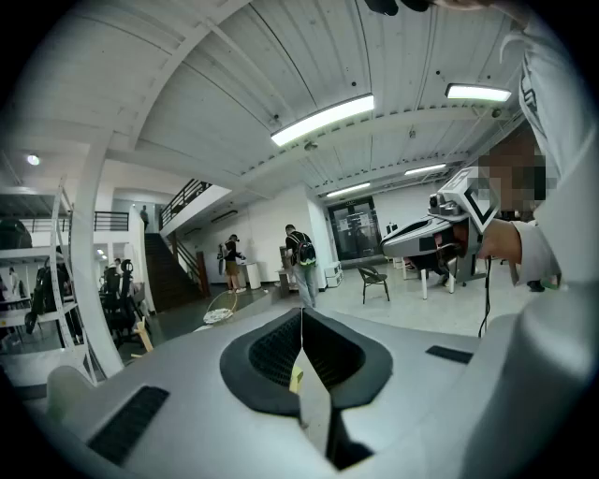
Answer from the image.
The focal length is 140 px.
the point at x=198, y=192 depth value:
3.92 m
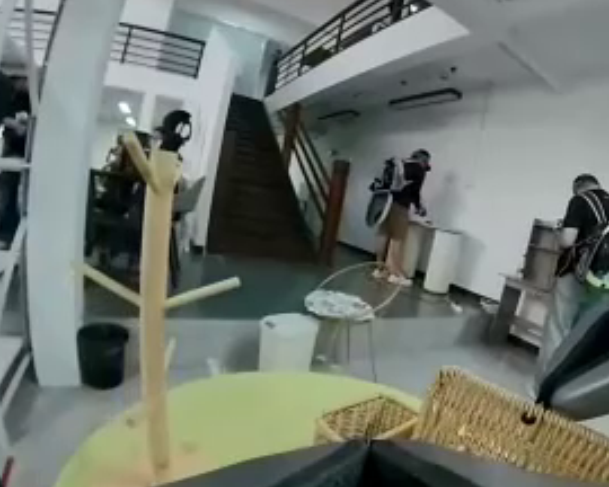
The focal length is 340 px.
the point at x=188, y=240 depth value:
3.64 m
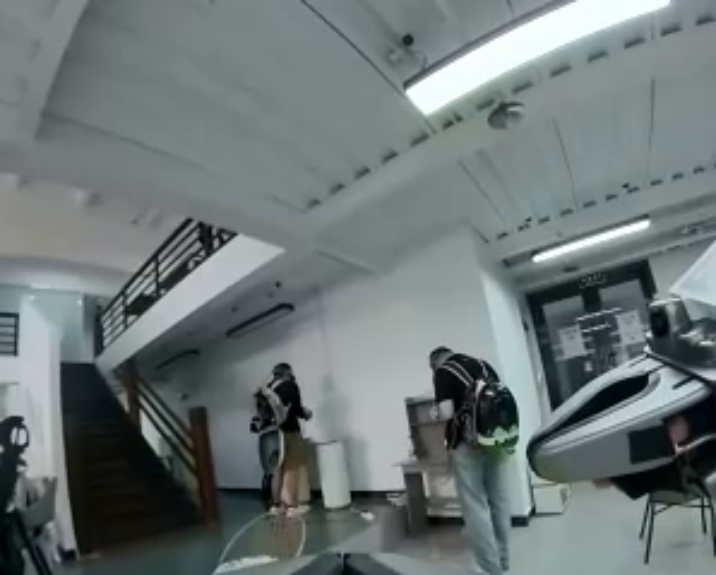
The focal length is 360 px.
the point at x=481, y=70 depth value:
1.48 m
